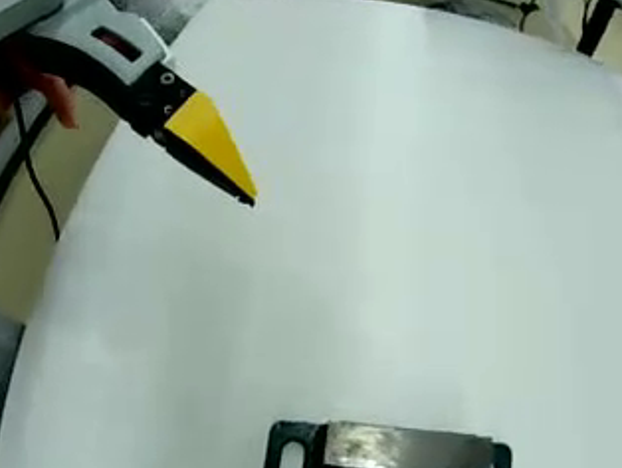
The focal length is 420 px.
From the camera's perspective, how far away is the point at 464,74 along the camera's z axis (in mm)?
394

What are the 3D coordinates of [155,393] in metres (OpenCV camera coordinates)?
(-0.090, 0.087, 0.215)

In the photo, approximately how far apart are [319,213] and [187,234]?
0.296ft

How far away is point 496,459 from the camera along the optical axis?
18.9 centimetres

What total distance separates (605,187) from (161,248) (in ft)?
1.234

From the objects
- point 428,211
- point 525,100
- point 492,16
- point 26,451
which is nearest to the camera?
point 26,451

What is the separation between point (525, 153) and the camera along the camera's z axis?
1.088 ft

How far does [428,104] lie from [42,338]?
0.359 m

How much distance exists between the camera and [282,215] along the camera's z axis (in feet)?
0.932

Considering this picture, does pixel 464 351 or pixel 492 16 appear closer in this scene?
pixel 464 351

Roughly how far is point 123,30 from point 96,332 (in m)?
0.180

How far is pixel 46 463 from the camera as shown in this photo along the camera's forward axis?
188 mm

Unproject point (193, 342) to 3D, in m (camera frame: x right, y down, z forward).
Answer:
(-0.070, 0.061, 0.233)

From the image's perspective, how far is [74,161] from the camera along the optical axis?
134.2 centimetres

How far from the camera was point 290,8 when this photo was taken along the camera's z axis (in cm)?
46.5

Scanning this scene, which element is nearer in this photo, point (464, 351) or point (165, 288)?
point (464, 351)

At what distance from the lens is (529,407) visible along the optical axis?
212 mm

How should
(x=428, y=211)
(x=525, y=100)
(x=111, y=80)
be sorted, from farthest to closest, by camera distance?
(x=525, y=100), (x=428, y=211), (x=111, y=80)

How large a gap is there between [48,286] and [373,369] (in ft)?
0.747

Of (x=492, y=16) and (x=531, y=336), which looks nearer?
(x=531, y=336)

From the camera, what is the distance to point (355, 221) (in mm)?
282

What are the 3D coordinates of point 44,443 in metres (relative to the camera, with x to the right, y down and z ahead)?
(-0.166, 0.116, 0.195)

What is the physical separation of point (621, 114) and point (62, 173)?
1.538 m
